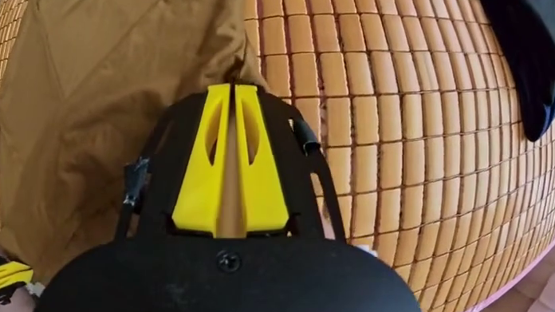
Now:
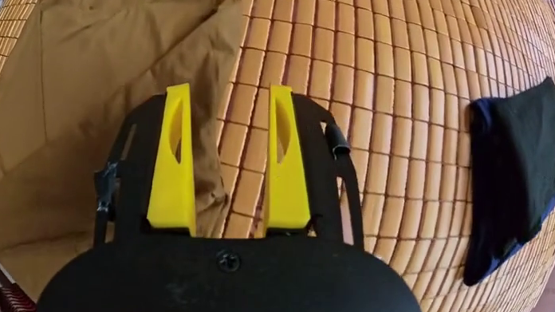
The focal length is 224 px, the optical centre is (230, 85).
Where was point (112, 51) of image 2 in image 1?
[122, 0]
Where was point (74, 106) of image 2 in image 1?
[93, 63]
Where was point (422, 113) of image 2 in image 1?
out of view
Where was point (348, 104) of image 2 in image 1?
out of view
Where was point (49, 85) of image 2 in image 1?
[60, 58]
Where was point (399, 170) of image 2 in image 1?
[432, 28]
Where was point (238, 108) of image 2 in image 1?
[267, 2]
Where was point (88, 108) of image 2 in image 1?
[109, 58]
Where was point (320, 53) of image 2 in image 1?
out of view
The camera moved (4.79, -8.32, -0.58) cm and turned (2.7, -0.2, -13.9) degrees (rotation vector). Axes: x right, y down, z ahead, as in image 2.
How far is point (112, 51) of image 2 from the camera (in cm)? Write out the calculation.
Match in image 1: (122, 0)
Lens distortion: too large to triangulate
Depth by eye: about 27.5 cm
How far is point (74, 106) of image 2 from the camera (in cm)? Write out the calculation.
Match in image 1: (93, 63)
Lens distortion: too large to triangulate
Depth by eye: about 25.6 cm
